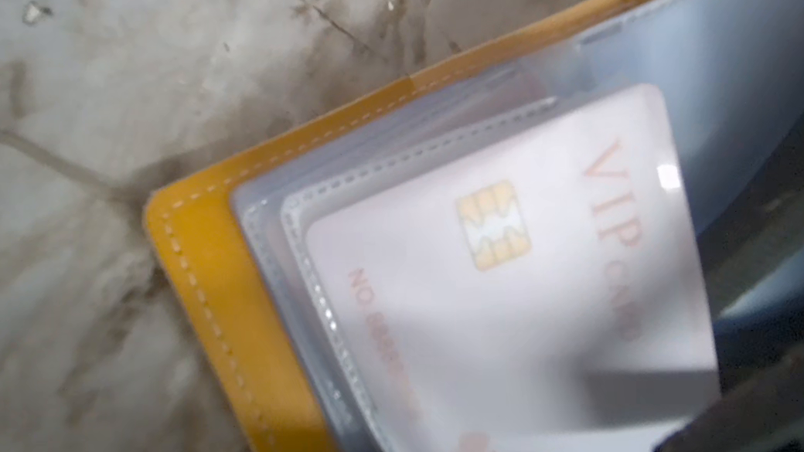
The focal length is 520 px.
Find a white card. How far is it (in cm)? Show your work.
Location: (513, 289)
Endpoints: (379, 433), (704, 298)
Size in the image = sqrt((704 - 379)^2 + (433 - 298)^2) = 352 px
Real size: about 5.5 cm
Depth = focal length * real size / size in the image = 520 * 5.5 / 352 = 8.1 cm
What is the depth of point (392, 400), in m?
0.084
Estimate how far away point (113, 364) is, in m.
0.085
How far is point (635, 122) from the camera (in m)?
0.074
